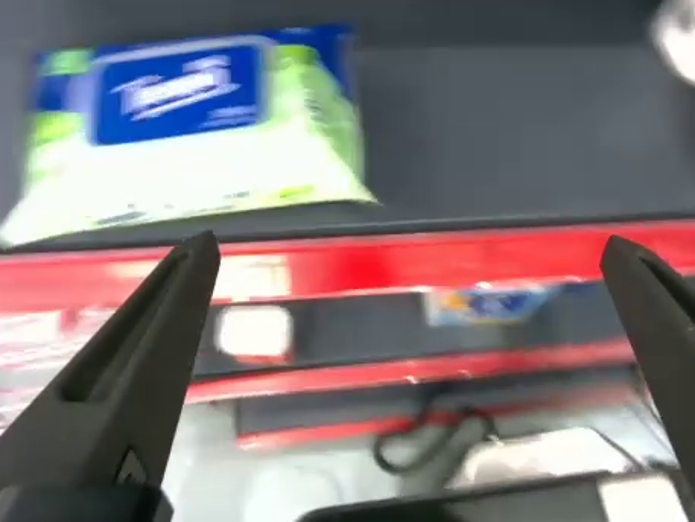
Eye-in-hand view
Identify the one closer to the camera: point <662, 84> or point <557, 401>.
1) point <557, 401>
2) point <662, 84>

2)

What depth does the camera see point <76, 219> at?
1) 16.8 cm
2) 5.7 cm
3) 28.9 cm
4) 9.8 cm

3)

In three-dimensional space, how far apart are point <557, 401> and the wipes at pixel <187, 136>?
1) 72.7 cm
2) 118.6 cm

2)

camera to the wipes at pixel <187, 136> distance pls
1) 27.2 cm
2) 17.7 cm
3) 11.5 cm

1)

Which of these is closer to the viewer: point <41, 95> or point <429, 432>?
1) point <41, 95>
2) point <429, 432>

1)

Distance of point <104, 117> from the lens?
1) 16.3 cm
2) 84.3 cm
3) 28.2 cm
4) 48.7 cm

3)

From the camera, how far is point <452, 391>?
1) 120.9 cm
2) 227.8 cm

1)

